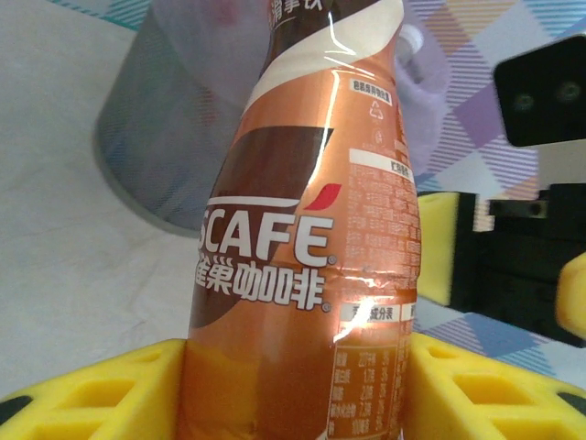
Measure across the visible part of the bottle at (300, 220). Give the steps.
Physical span: about 4.8 cm
Edges: (207, 209), (419, 235)
Apparent span = sqrt((419 - 207)^2 + (235 - 209)^2) = 214 px
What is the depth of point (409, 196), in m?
0.079
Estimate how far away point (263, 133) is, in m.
0.078
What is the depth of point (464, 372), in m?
0.070
